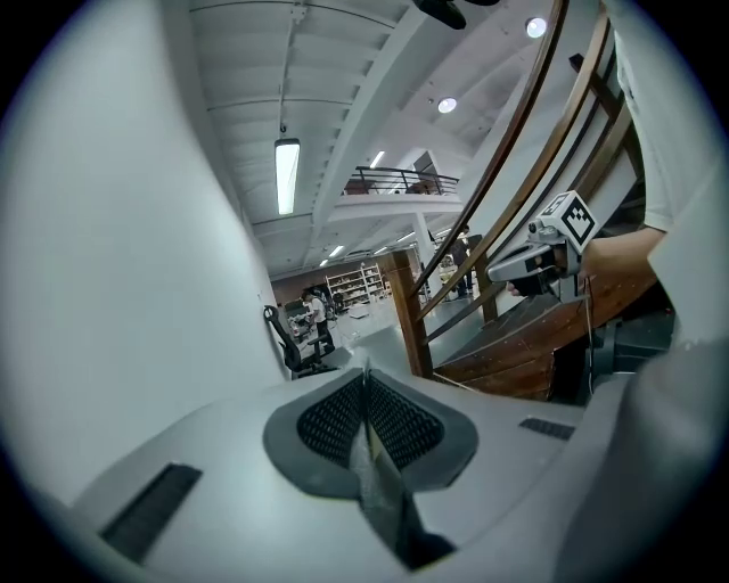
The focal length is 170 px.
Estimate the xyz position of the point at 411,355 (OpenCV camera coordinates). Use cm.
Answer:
(43.0, 61.6, 145.8)

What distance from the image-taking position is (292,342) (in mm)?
1783

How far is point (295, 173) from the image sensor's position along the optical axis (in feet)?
4.28

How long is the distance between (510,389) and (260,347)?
6.074 ft

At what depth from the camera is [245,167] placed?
1332 millimetres

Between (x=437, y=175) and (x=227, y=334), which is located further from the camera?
(x=437, y=175)

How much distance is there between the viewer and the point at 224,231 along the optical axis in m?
1.05

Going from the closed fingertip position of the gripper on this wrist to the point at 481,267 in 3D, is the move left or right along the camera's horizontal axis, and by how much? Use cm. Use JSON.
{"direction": "right", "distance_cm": 152.2}

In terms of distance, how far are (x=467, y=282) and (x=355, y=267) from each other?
3.83 metres

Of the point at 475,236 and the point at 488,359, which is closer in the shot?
the point at 488,359

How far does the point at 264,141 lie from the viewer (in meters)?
1.13

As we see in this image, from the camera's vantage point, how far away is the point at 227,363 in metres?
0.61

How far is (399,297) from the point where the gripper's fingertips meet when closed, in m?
1.34

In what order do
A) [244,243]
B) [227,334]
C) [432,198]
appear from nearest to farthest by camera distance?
[227,334]
[244,243]
[432,198]

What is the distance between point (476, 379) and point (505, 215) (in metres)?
1.12

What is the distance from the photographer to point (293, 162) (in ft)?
3.78

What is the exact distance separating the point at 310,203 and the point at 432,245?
293.6 centimetres

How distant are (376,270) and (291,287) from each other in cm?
310.7

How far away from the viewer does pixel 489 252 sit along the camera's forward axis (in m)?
1.98

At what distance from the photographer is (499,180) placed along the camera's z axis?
149.3 centimetres

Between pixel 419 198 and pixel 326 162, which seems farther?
pixel 419 198

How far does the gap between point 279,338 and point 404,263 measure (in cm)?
207.8

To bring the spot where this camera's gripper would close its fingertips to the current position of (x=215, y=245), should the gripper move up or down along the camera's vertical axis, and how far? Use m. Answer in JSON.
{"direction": "up", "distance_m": 0.311}

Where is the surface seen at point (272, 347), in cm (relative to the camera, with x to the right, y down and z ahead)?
(-101.6, 67.0, 171.9)

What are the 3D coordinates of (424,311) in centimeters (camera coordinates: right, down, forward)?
(46.6, 18.3, 127.9)

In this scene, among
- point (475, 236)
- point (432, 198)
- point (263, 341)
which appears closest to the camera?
point (263, 341)

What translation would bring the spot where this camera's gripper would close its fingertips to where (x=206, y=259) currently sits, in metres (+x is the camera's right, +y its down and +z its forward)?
(-0.798, -0.198, 0.566)
